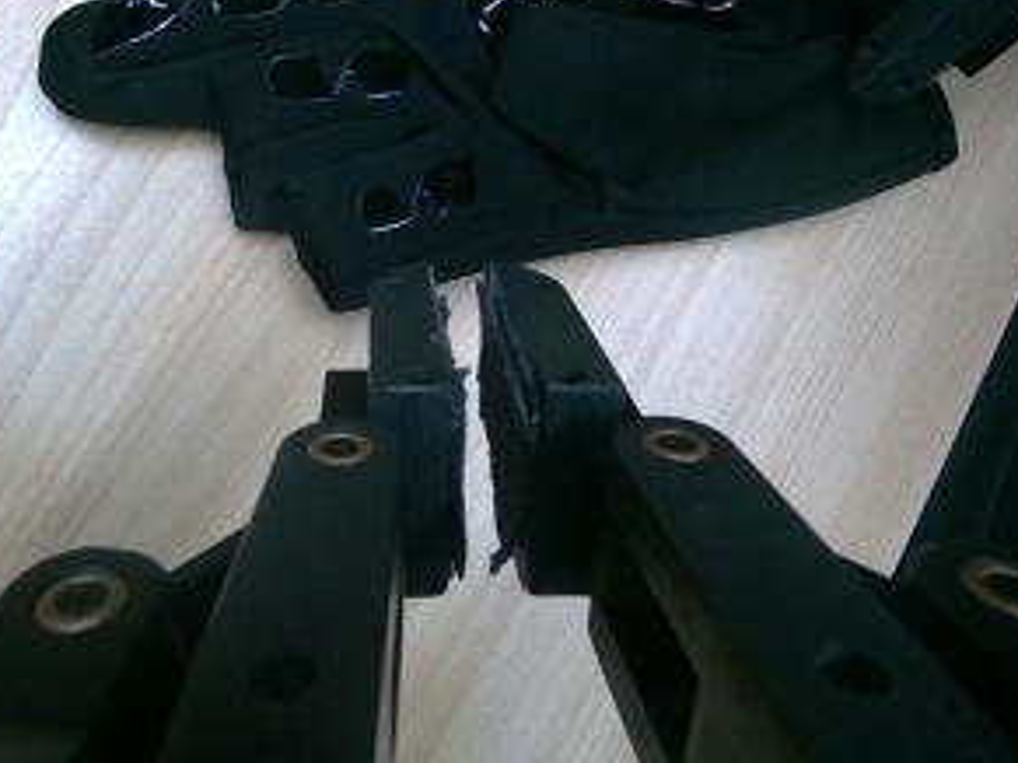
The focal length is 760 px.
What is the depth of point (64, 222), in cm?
17.0
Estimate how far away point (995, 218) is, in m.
0.21
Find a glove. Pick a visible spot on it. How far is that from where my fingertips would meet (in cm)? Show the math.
Where the fingertips would meet: at (443, 310), depth ~ 10.8 cm
Glove: at (484, 89), depth ~ 17.8 cm
Forward = object depth - fingertip depth = 17.8 - 10.8 = 7.0 cm
Right of the fingertips ~ 1.3 cm
Down from the fingertips ~ -5.5 cm
Total distance = sqrt(forward**2 + right**2 + down**2) = sqrt(7.0**2 + 1.3**2 + (-5.5)**2) = 9.0 cm
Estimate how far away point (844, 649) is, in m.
0.05
